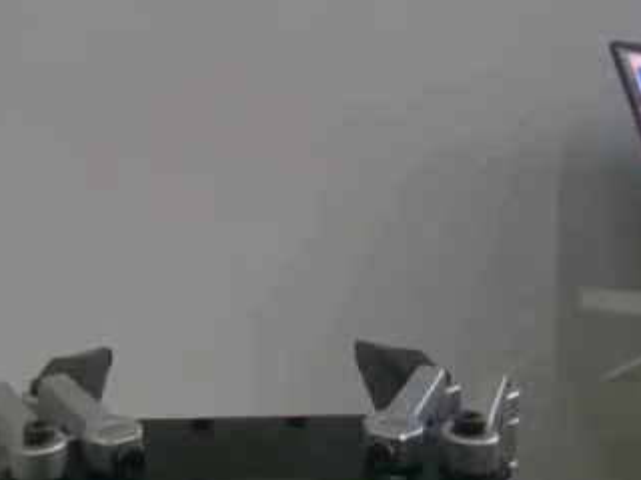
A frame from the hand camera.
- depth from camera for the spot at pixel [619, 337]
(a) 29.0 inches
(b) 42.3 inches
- (a) 29.0 inches
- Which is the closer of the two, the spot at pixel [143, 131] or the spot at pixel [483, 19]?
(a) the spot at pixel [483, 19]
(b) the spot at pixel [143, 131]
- (b) the spot at pixel [143, 131]
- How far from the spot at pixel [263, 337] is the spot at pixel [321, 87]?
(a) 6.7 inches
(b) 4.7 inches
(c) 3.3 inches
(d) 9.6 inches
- (d) 9.6 inches
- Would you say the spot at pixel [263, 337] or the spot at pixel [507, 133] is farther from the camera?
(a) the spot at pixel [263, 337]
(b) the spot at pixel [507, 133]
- (b) the spot at pixel [507, 133]
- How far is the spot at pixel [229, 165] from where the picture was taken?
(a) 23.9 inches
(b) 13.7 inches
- (a) 23.9 inches
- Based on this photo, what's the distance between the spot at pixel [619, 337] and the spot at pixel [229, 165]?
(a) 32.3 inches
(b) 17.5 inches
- (b) 17.5 inches
